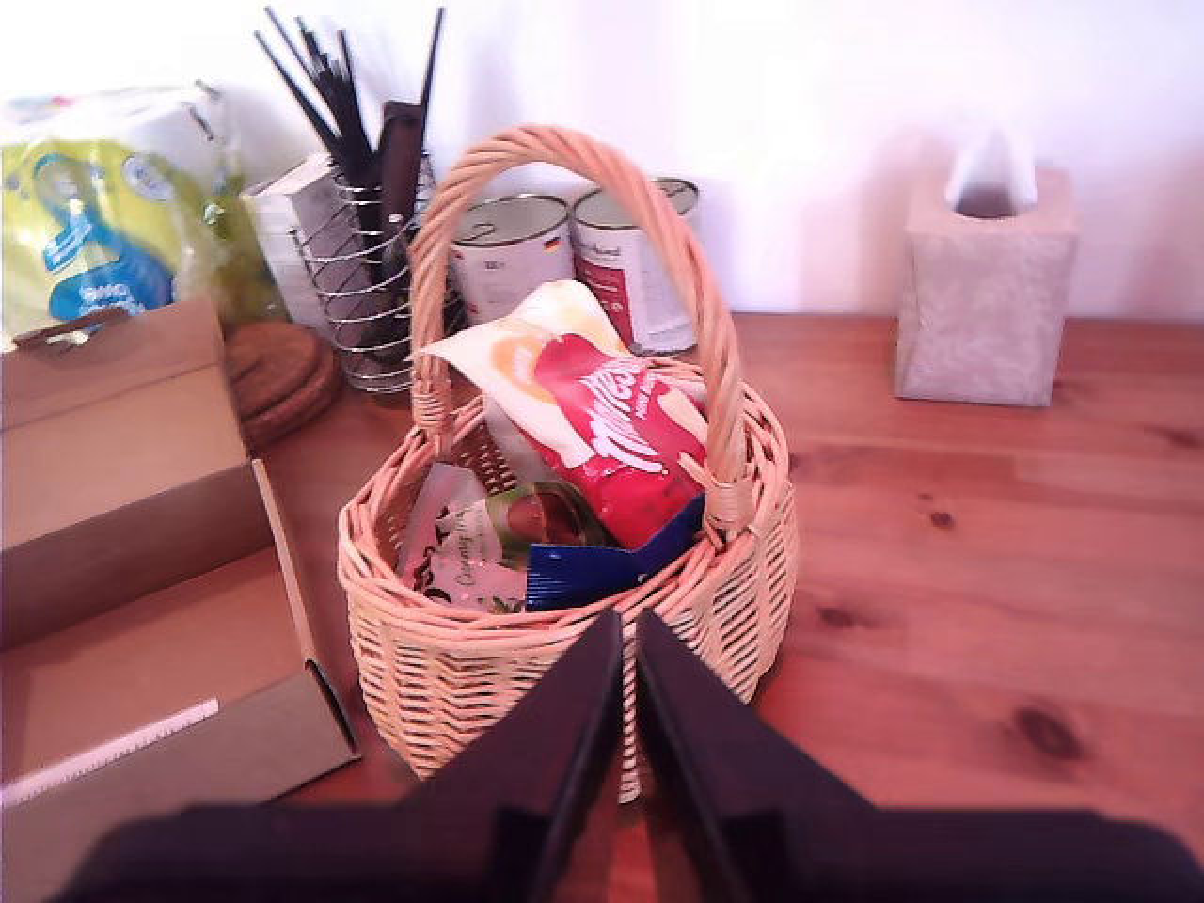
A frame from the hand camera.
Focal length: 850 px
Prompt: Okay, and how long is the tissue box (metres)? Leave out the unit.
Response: 0.174

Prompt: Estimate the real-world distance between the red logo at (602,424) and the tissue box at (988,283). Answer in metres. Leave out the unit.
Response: 0.309

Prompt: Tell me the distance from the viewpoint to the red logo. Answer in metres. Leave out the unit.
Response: 0.352

